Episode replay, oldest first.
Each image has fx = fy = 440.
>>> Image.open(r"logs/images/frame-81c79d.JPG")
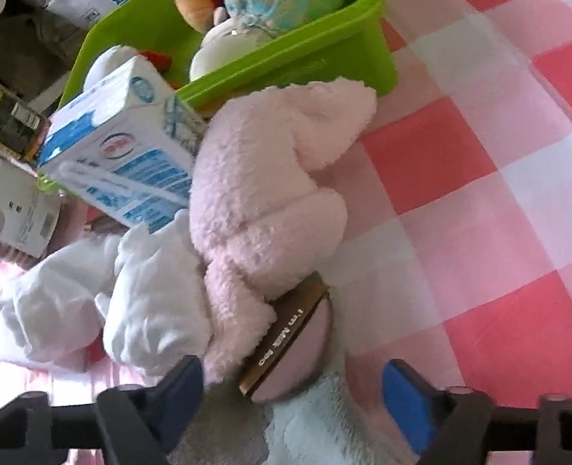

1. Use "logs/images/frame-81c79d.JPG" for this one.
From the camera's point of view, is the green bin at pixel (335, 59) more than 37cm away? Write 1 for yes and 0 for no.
0
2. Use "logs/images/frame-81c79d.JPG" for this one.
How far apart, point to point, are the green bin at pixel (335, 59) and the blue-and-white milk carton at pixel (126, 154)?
roughly 11.4cm
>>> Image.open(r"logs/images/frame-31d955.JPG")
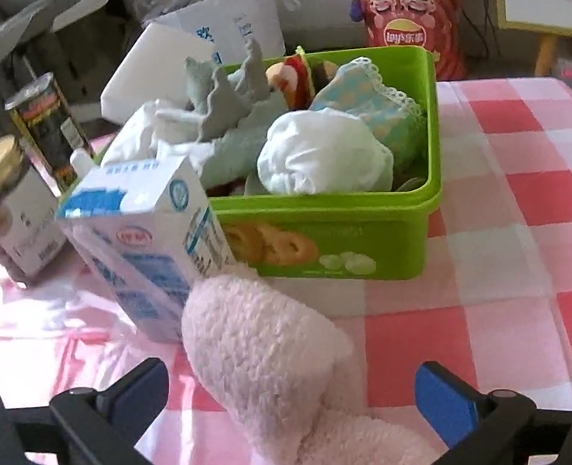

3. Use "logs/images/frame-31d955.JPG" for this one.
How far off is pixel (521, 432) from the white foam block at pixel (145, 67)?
roughly 36.2cm
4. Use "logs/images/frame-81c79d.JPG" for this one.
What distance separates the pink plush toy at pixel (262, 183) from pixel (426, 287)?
roughly 8.3cm
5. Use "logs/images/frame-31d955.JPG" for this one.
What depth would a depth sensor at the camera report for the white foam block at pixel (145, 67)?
roughly 34.1cm
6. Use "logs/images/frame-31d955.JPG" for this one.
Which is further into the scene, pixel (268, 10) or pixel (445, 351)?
pixel (268, 10)
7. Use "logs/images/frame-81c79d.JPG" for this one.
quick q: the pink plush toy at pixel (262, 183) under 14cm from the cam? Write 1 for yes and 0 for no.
0
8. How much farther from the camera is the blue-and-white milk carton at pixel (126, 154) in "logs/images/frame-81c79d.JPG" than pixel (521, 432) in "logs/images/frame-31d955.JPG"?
12.5cm
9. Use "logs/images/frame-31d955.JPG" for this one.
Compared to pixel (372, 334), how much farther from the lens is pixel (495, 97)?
roughly 14.3cm
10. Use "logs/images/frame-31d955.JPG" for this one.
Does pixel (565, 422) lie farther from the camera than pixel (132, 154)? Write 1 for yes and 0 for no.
0
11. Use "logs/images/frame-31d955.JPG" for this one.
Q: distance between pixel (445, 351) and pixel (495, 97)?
roughly 27.4cm
